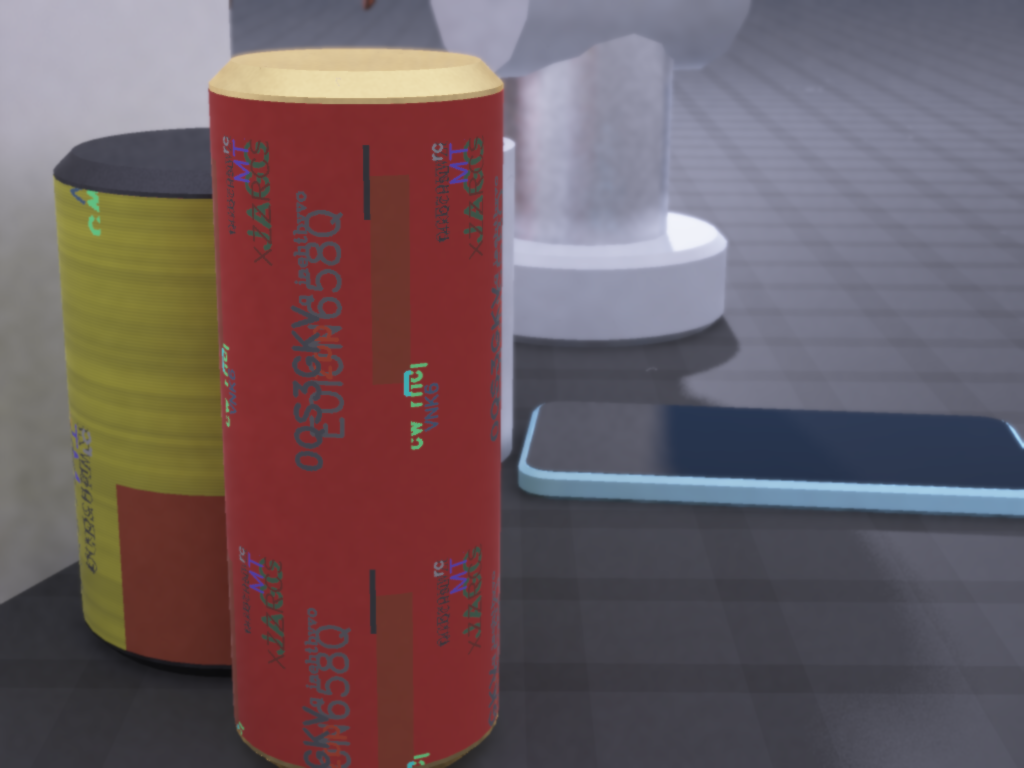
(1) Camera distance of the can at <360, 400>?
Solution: Approx. 28.8 centimetres.
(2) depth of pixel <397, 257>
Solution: Approx. 28.2 centimetres.
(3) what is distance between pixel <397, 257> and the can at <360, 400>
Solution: Approx. 2.6 centimetres.
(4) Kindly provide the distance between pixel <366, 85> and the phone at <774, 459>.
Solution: Approx. 23.5 centimetres.
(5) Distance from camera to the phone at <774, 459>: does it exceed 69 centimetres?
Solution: No.
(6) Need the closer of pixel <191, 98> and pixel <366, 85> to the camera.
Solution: Pixel <366, 85>.
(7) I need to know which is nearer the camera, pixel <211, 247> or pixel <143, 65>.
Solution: Pixel <211, 247>.
